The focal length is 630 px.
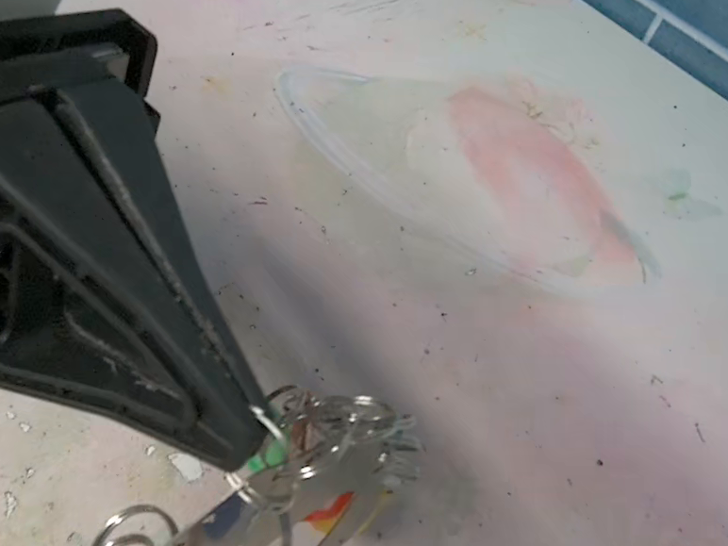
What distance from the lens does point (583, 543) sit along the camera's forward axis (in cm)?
30.5

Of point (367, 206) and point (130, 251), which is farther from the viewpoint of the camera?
point (367, 206)

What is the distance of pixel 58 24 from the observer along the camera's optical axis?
5.24 inches

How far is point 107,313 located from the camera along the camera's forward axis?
107 millimetres

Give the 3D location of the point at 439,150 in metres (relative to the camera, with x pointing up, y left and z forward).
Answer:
(0.075, -0.046, 0.449)

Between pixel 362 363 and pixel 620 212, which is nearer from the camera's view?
pixel 362 363

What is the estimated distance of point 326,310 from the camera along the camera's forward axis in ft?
1.153

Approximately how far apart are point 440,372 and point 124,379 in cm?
24.0

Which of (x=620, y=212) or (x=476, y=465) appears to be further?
(x=620, y=212)

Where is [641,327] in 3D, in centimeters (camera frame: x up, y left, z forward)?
(-3.0, -15.0, 39.1)

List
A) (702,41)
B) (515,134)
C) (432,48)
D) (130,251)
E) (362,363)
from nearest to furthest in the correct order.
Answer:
(130,251) → (362,363) → (515,134) → (432,48) → (702,41)

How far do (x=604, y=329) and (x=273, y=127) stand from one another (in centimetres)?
23.2

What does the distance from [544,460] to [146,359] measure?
0.258 m

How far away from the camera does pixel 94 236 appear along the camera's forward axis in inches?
4.10

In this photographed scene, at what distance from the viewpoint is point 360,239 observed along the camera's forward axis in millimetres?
387

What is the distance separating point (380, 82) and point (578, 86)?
0.150m

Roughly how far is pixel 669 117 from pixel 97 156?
488 mm

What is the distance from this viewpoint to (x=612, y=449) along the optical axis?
0.339 metres

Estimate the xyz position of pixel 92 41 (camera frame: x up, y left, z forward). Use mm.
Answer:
(50, 63, 142)

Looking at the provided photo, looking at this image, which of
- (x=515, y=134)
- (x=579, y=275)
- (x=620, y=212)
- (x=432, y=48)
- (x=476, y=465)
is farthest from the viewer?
(x=432, y=48)

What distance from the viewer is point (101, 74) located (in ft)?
0.407

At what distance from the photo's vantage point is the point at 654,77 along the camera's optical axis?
545mm

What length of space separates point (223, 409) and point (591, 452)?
0.877ft
